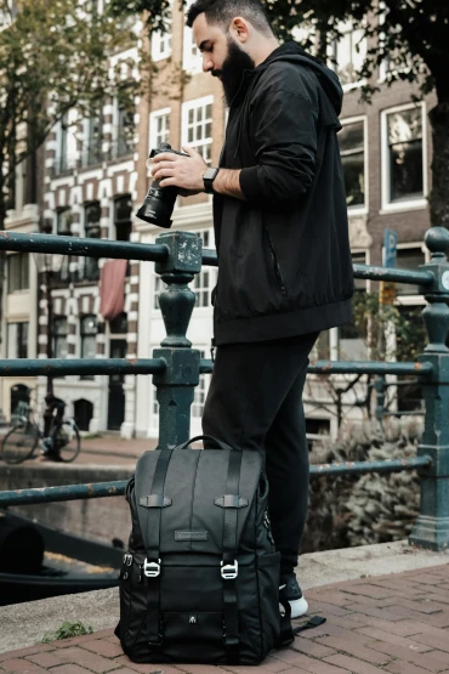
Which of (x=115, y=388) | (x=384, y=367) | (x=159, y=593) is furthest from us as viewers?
(x=115, y=388)

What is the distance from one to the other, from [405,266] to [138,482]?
1832 cm

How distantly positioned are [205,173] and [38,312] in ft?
105

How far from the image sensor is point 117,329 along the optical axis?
30.7m

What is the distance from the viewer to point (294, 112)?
2.71m

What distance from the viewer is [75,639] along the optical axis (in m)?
2.92

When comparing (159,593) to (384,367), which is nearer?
(159,593)

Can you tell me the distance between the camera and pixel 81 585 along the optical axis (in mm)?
10271

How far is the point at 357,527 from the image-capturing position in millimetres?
7590

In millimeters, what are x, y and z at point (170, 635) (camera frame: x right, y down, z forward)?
(-136, 751, 2613)

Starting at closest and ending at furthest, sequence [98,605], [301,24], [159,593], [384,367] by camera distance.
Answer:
1. [159,593]
2. [98,605]
3. [384,367]
4. [301,24]

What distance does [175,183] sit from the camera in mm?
2848

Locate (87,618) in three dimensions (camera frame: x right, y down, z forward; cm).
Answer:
(-42, 86, 316)

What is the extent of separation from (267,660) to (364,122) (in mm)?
20522

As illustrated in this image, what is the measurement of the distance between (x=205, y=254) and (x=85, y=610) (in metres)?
1.26

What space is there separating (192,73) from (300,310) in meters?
27.0

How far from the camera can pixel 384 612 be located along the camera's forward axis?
3222 millimetres

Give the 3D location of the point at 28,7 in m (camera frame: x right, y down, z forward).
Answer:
(-4.45, -7.46, 22.82)

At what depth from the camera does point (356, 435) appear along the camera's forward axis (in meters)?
8.48

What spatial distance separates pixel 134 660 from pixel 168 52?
2880 centimetres

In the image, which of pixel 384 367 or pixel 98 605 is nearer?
pixel 98 605

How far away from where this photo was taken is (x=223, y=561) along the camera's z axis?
2.57 metres
